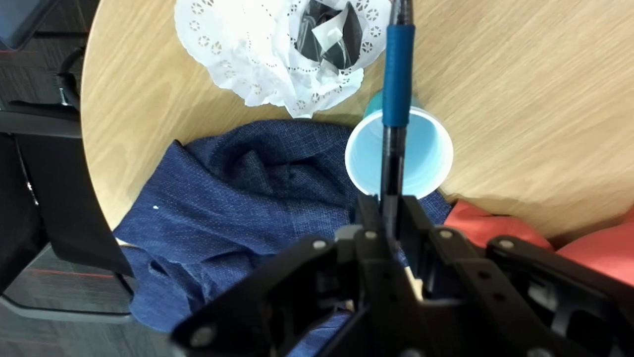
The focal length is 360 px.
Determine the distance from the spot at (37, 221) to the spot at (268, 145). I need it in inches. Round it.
~42 inches.

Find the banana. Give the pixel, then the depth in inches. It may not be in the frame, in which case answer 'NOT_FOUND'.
NOT_FOUND

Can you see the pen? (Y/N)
Y.

